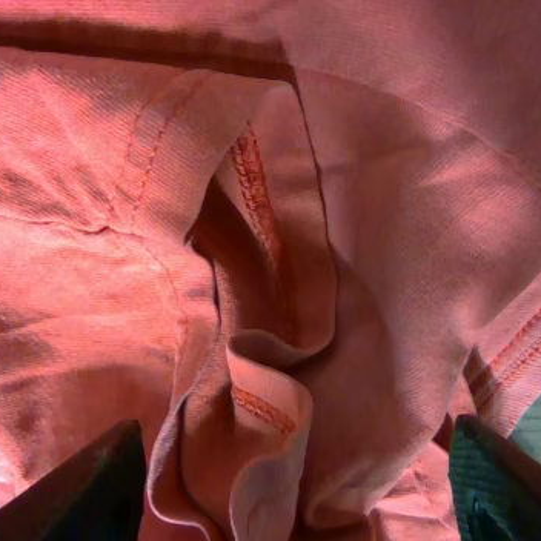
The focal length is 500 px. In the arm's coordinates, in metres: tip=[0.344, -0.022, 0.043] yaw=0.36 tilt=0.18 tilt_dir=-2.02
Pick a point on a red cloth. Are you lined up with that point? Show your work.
Red cloth: pixel (272, 228)
Going straight down, the gripper lands at: (314, 326)
Error right in the image: about -0.012 m
Error up in the image: about 0.024 m
Image right, in the arm's axes = (cos(yaw), sin(yaw)) = (cos(0.36), sin(0.36)) = (0.936, 0.352)
Image up, in the arm's axes = (-sin(yaw), cos(yaw)) = (-0.352, 0.936)
Move = error right * image right + error up * image up = -0.012 * (0.936, 0.352) + 0.024 * (-0.352, 0.936) = (-0.020, 0.018) m
Target = tip + move = (0.344, -0.022) + (-0.020, 0.018) = (0.324, -0.004) m
Length of the move = sqrt((-0.020)^2 + 0.018^2) = 0.027 m
Lined up (within 0.02 m)? 0.027 >= 0.02, so no
